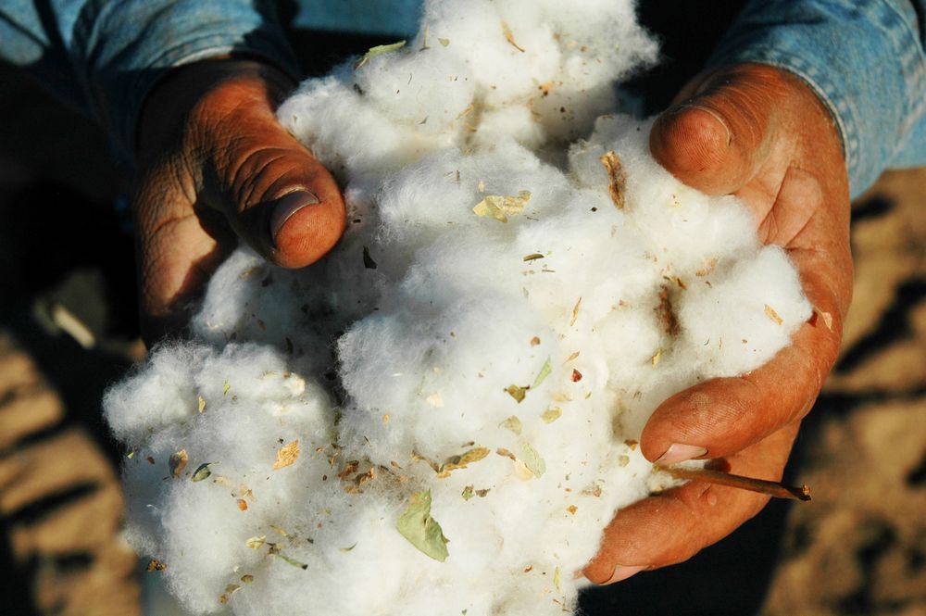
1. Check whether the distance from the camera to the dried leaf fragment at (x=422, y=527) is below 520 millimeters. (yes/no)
yes
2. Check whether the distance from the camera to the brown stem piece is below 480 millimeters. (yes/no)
yes
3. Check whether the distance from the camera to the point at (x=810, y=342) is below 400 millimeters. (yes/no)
yes
